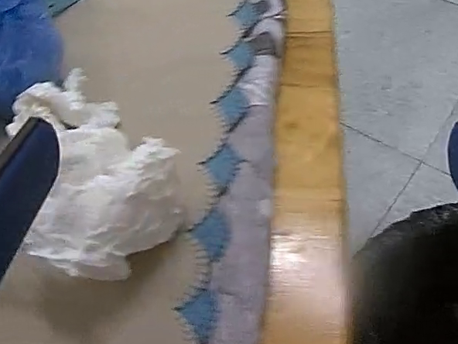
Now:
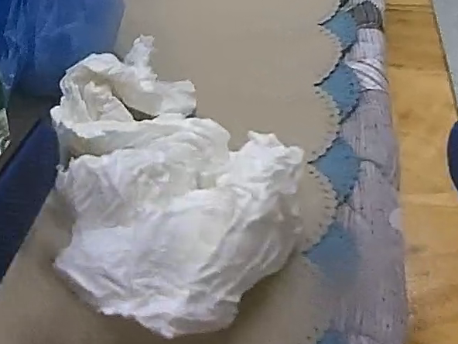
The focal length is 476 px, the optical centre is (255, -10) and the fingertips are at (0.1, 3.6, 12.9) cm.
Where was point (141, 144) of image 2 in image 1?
[64, 145]
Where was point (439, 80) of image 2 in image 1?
[326, 95]
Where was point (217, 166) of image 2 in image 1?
[112, 160]
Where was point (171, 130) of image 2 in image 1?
[86, 136]
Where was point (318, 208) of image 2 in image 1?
[201, 197]
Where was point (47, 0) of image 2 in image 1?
[3, 43]
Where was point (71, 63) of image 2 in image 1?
[21, 90]
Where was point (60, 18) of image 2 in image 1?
[14, 57]
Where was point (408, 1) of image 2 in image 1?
[310, 28]
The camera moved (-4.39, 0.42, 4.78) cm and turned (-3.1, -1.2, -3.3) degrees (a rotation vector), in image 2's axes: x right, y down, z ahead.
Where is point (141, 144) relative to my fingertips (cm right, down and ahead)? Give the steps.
In image 1: (64, 145)
Lens distortion: too large to triangulate
Estimated depth ≈ 13.7 cm
Right of the camera ≈ -3.5 cm
Down from the camera ≈ 4.7 cm
Offset = (right, down, depth) − fingertips = (-3.5, 4.7, 13.7) − (0.1, 3.6, 12.9) = (-3.6, 1.1, 0.8) cm
Between the fingers? maybe
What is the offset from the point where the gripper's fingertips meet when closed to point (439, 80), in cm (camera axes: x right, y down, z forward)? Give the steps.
In image 1: (326, 95)
Lens distortion: too large to triangulate
Estimated depth ≈ 20.4 cm
Right of the camera ≈ 8.4 cm
Down from the camera ≈ 4.1 cm
Offset = (right, down, depth) − fingertips = (8.4, 4.1, 20.4) − (0.1, 3.6, 12.9) = (8.3, 0.5, 7.5) cm
Between the fingers? no
